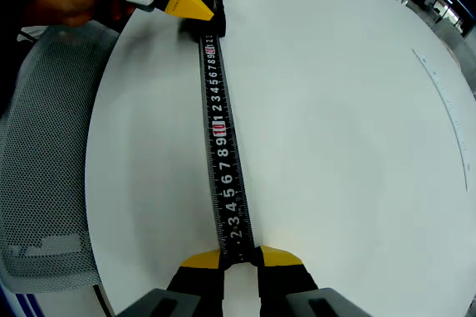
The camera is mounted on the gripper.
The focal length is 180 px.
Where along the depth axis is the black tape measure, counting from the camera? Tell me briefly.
The black tape measure is at a depth of 11.5 centimetres.
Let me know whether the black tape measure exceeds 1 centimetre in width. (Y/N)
Y.
